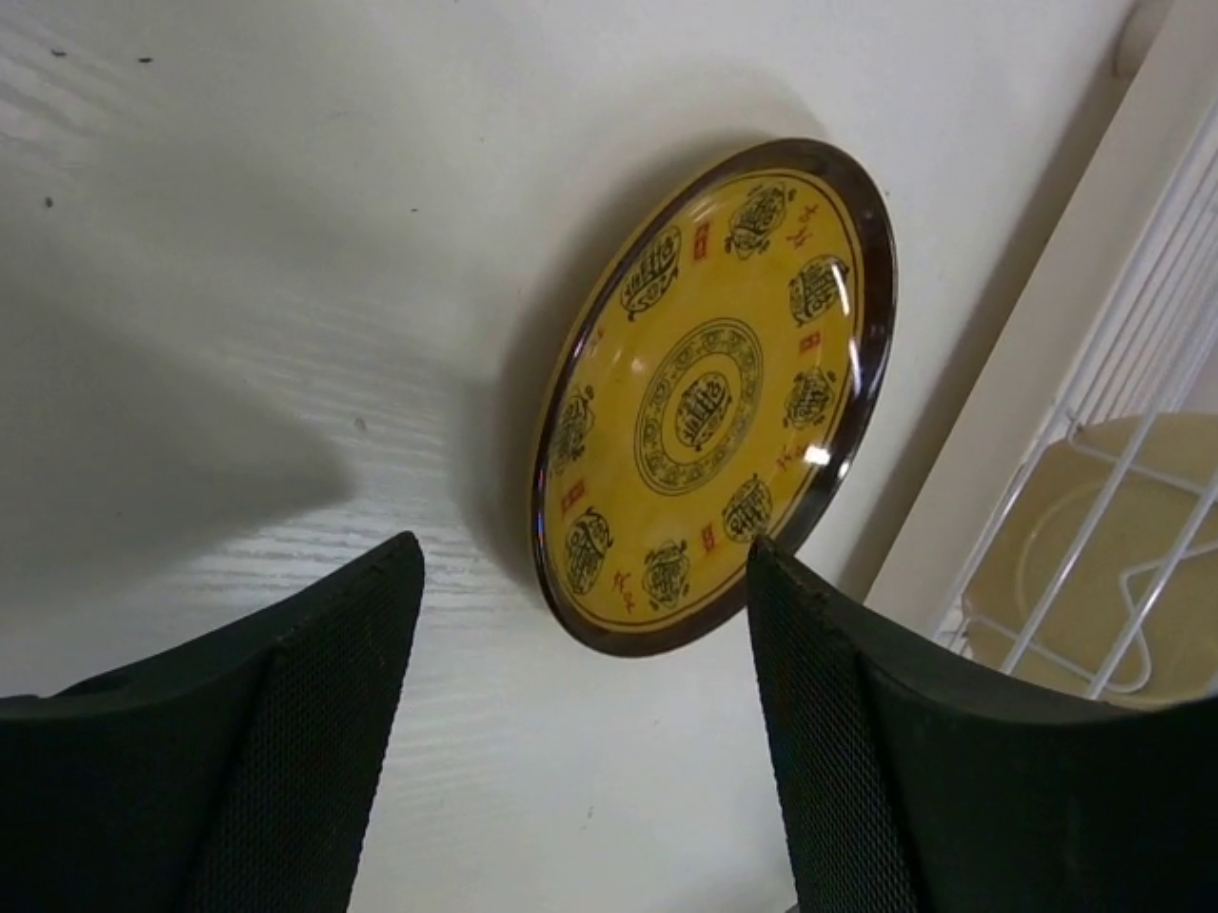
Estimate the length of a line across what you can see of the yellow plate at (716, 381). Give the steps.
True span ≈ 14.2 cm
Edge pixels: (596, 647), (827, 146)
Span in the image = √((827 - 596)² + (647 - 146)²) = 552 px
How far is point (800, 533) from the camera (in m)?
0.265
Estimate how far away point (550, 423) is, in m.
0.158
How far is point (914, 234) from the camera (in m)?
0.267
